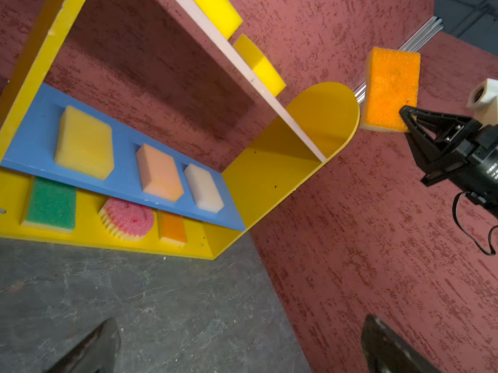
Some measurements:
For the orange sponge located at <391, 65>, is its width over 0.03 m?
yes

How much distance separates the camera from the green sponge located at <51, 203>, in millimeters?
417 mm

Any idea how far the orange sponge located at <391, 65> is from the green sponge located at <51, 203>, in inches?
22.6 in

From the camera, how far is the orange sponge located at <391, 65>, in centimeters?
34.8 cm

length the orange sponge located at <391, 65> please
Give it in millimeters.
113 mm

